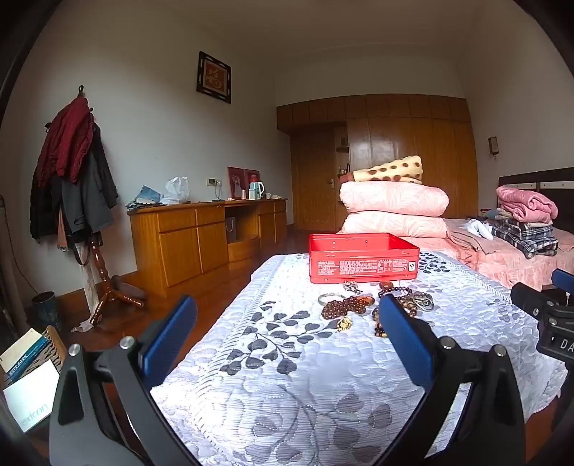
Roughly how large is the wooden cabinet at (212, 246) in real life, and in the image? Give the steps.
Real size ≈ 40.5 cm
Edges: (210, 224), (215, 268)
Size in pixels = √((215 − 210)² + (268 − 224)²) = 44 px
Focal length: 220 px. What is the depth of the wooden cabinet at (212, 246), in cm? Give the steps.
Depth = focal length × real size / size in pixels = 220 × 40.5 / 44 = 202.5 cm
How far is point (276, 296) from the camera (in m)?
0.396
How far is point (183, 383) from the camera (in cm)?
17.2
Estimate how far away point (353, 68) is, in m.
3.150
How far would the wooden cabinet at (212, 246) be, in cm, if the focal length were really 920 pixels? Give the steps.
Depth = focal length × real size / size in pixels = 920 × 40.5 / 44 = 846.8 cm
